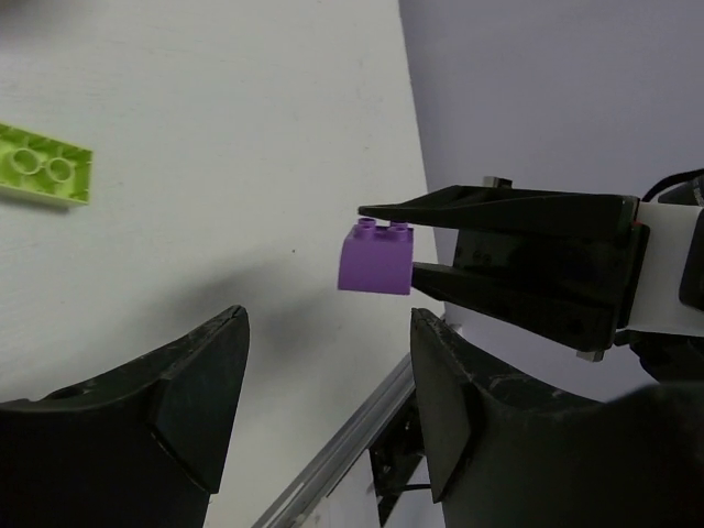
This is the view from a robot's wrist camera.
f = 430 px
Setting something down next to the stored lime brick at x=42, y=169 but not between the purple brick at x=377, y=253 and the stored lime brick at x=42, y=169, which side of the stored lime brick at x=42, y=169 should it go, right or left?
left
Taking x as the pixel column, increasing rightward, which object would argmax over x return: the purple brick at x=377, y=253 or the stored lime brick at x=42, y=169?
the purple brick
